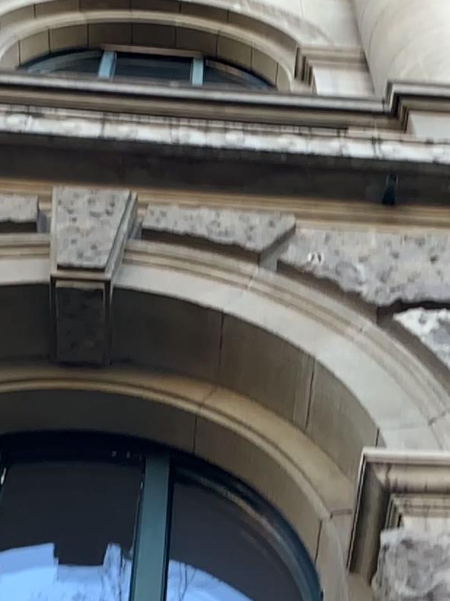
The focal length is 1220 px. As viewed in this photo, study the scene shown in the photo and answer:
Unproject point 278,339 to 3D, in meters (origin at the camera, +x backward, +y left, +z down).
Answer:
(-3.81, -0.17, 0.12)

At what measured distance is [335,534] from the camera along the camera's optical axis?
3519 millimetres

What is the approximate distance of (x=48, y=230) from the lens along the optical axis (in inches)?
164

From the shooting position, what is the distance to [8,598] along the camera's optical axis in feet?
15.4

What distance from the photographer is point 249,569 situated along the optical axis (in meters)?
4.39

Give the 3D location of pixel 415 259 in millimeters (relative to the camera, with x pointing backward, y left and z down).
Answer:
(-4177, -659, -143)

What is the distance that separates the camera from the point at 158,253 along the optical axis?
164 inches

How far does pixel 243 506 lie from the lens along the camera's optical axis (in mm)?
4021

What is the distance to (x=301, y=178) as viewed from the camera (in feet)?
14.8

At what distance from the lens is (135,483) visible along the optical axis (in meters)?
4.05

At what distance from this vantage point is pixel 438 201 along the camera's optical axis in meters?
4.53
